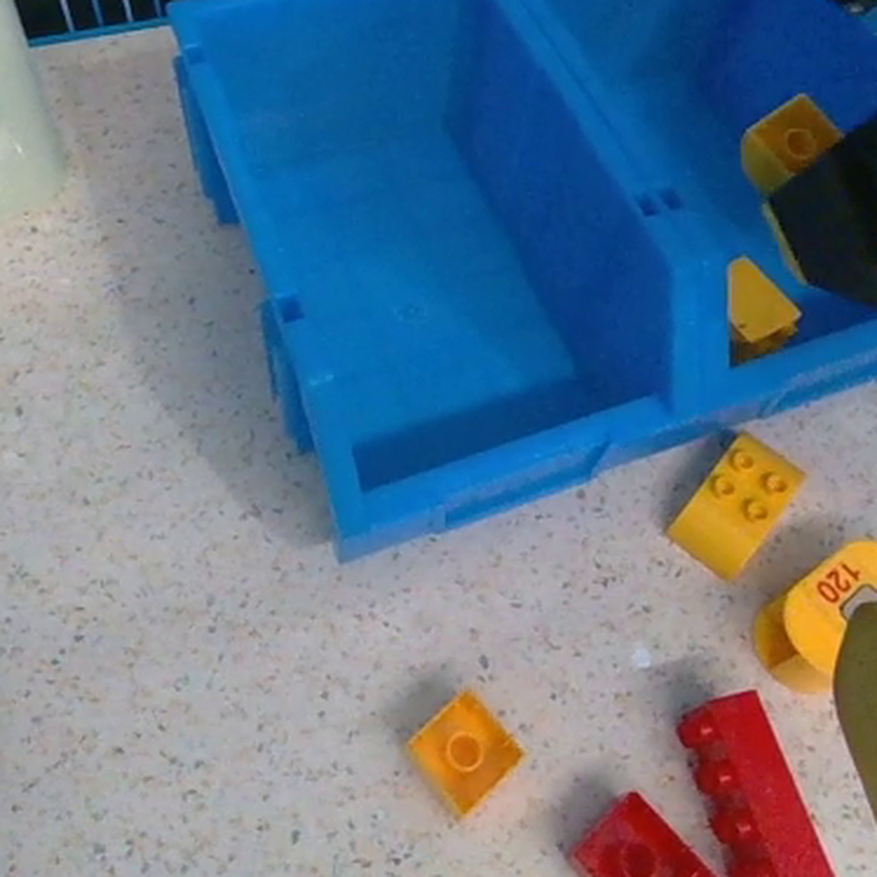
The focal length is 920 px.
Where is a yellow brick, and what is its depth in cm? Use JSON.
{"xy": [749, 491], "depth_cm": 38.4}
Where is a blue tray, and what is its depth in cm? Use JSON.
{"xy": [467, 146], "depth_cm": 49.8}
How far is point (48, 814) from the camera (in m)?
0.331
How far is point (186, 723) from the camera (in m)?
0.349
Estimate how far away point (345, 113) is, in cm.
47.9
